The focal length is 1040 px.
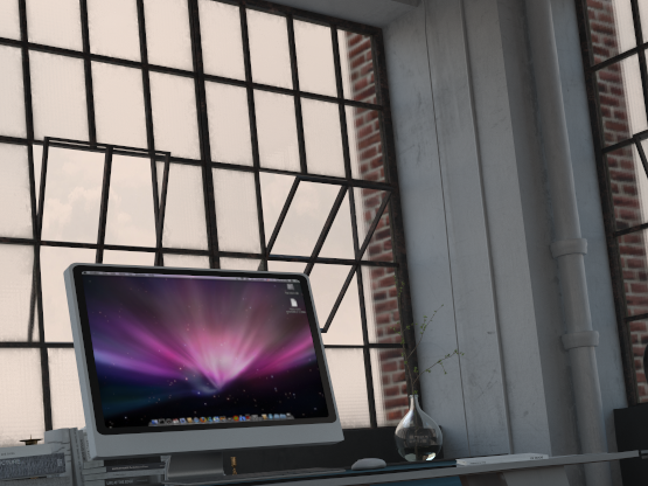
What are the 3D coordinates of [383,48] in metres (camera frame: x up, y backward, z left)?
(1.09, -6.05, -0.33)

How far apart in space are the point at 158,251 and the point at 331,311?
125 cm

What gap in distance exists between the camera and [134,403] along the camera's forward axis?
93.6 inches

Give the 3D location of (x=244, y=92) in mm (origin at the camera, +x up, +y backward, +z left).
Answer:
(760, -5372, 409)

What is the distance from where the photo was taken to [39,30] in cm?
470

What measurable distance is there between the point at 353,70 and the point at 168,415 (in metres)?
3.77

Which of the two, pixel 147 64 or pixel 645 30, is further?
pixel 645 30

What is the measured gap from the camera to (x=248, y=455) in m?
4.68

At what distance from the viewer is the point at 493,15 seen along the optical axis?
17.8 ft

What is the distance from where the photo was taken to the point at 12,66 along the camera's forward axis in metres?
4.57

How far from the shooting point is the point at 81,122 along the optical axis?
4.72 metres

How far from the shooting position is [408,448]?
4.92 meters

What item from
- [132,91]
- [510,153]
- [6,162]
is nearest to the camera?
[6,162]

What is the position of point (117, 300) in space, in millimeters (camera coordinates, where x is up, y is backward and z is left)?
(-138, -2467, 498)

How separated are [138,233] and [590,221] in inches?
92.6

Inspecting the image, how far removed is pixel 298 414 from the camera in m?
2.65

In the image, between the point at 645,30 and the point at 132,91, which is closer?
the point at 132,91

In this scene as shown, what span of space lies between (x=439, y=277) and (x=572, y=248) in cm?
74

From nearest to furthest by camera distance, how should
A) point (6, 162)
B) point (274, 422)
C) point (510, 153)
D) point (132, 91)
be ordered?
point (274, 422) < point (6, 162) < point (132, 91) < point (510, 153)

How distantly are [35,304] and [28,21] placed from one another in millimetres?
1290

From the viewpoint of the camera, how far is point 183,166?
16.5 ft

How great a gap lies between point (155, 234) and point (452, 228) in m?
1.63

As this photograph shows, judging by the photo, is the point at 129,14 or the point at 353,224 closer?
the point at 129,14
